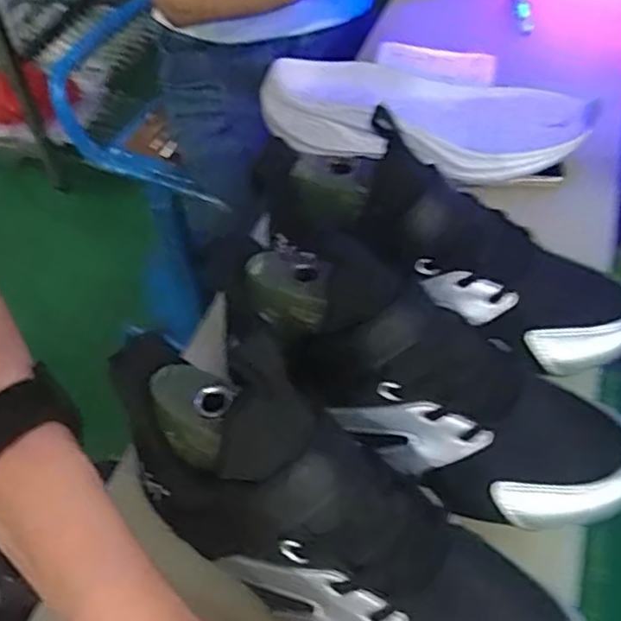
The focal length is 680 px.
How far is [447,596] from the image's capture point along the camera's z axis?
26.8 centimetres

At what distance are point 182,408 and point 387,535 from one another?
9.7 centimetres

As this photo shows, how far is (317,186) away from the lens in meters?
0.38

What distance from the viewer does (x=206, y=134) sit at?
2.876 ft

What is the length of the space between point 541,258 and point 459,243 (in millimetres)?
55

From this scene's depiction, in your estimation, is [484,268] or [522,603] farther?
[484,268]

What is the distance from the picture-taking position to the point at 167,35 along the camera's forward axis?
0.84 metres

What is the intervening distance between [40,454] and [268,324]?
12.8 cm

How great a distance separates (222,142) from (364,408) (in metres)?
0.62

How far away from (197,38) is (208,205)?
21.9 cm

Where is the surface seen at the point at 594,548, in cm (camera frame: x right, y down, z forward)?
(15.5, 13.0, 37.1)

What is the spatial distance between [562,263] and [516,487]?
0.15 metres

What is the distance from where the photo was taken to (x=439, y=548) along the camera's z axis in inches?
10.77

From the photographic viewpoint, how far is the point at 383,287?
329mm

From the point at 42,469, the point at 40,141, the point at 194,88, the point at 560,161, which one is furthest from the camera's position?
the point at 40,141

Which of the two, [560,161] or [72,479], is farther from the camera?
[560,161]

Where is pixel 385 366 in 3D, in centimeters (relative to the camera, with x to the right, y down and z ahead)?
(3.5, 2.6, 31.6)

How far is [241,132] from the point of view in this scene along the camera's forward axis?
847 mm

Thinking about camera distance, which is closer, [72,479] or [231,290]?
[72,479]

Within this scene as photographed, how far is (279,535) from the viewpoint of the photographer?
272 millimetres

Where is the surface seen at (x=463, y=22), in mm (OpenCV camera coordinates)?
(154, -289, 694)

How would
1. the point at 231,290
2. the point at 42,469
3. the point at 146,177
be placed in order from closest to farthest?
the point at 42,469 < the point at 231,290 < the point at 146,177

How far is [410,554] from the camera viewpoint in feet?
0.88
